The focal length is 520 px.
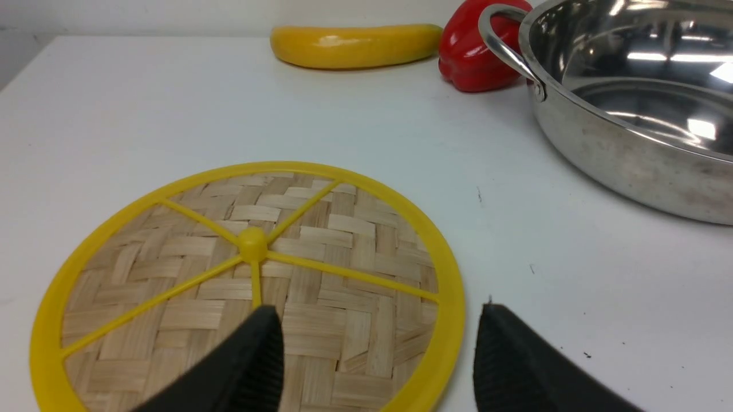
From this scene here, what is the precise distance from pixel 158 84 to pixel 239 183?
0.183 m

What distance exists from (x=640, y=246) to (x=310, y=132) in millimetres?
248

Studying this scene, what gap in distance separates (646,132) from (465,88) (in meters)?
0.189

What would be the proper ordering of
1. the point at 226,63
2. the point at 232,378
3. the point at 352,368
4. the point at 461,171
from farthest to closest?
the point at 226,63
the point at 461,171
the point at 352,368
the point at 232,378

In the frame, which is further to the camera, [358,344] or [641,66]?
[641,66]

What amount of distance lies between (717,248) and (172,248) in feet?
1.091

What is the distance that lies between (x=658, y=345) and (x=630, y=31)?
0.951 ft

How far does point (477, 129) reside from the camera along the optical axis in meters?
0.423

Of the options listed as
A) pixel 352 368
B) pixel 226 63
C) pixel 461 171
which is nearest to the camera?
pixel 352 368

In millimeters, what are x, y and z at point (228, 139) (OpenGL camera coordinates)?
(-108, 56, -398)

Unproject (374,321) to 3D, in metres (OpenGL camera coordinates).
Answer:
(0.003, -0.053, -0.251)

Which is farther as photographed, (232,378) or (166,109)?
(166,109)

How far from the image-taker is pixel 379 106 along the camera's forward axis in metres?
0.443

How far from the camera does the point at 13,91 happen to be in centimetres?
43.5

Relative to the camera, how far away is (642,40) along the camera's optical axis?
0.448 meters

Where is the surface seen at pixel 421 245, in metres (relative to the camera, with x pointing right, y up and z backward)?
(0.030, -0.019, -0.300)

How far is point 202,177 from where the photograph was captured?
0.342 m

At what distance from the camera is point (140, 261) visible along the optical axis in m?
0.275

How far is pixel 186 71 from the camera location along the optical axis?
47.4cm

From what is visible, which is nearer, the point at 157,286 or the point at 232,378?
the point at 232,378

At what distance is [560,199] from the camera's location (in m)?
0.361

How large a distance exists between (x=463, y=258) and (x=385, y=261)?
6.0cm

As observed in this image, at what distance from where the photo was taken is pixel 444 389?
24.9cm
